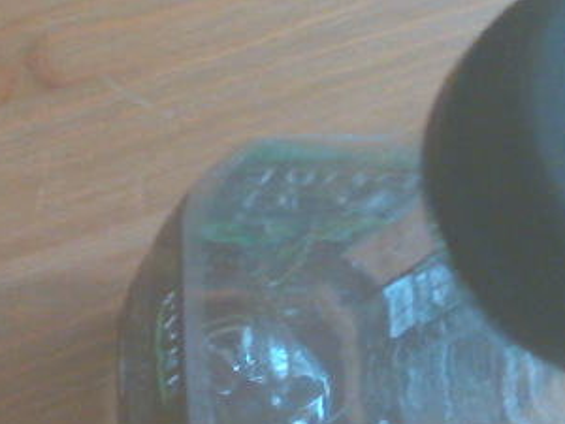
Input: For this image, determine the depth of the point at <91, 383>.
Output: I'd say 27.4 cm.
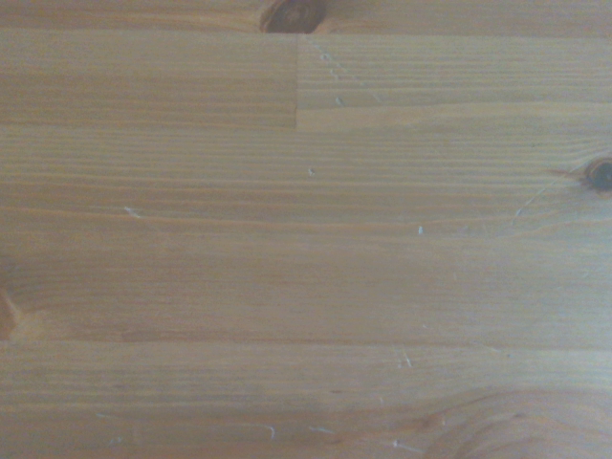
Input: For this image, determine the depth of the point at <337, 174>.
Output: I'd say 25.4 cm.
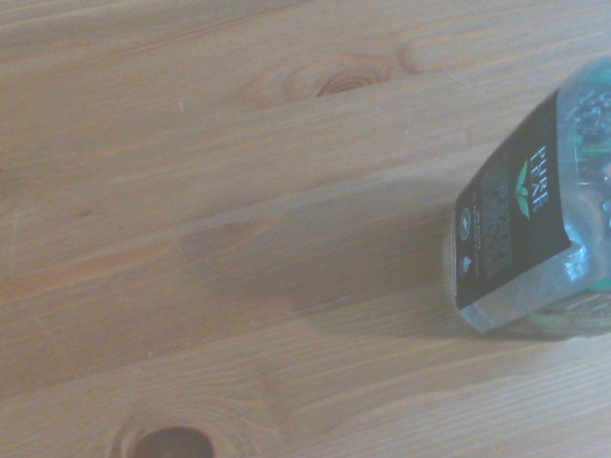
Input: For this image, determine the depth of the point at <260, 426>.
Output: I'd say 26.7 cm.
